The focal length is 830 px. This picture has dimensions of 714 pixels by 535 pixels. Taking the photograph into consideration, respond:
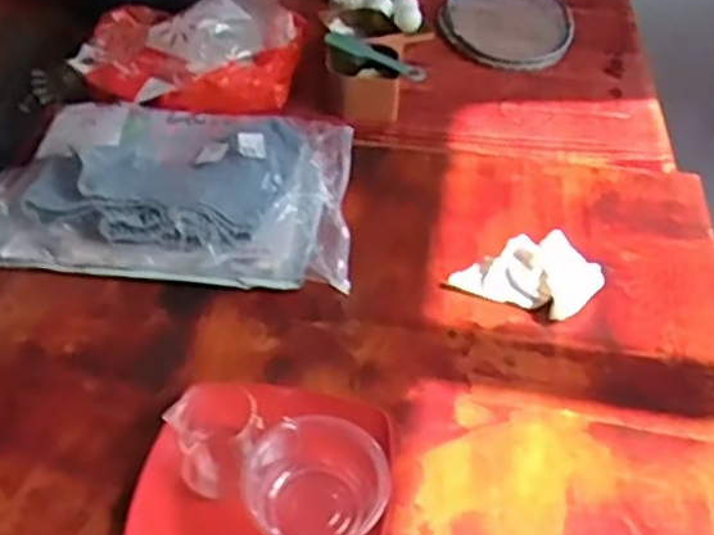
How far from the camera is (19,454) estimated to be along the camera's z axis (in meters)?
0.74

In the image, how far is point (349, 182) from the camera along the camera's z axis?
1.01m

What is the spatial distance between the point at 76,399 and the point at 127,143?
0.34m

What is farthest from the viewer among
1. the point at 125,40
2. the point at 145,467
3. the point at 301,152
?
the point at 125,40

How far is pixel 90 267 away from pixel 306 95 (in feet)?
1.28

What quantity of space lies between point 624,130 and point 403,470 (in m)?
0.60

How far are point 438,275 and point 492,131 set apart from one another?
0.27 metres

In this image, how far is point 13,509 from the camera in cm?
70.0

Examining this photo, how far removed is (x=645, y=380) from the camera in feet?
2.65

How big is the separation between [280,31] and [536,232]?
468 millimetres

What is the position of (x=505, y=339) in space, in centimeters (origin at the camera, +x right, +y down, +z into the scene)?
(14.9, 7.2, 83.2)

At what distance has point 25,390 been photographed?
79.2 centimetres

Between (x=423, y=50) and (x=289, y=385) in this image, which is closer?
(x=289, y=385)

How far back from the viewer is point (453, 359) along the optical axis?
0.81m

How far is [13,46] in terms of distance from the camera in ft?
3.94

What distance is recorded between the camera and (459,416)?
0.77 meters

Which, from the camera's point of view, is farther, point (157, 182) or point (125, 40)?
point (125, 40)

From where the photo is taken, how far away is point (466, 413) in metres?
0.77

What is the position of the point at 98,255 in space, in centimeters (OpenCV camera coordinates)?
(-26.9, -1.2, 87.7)

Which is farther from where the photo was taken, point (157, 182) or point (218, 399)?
point (157, 182)

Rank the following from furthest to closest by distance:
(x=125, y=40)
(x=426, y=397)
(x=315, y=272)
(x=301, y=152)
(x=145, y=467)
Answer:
(x=125, y=40) → (x=301, y=152) → (x=315, y=272) → (x=426, y=397) → (x=145, y=467)

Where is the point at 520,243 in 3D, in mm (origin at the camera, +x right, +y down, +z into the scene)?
(171, -25, 866)

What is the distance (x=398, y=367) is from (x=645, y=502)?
255mm
